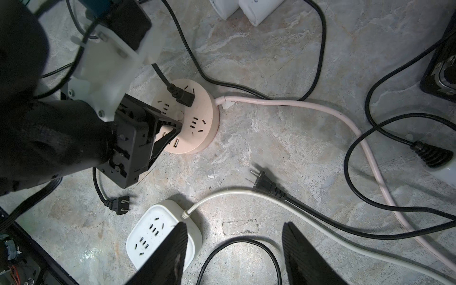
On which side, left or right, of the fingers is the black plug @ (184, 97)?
left

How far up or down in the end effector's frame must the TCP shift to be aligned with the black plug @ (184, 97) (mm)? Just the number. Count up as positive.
37

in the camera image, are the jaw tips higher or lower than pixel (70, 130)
lower

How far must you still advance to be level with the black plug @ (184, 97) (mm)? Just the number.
171

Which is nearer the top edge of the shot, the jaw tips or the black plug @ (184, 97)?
the black plug @ (184, 97)

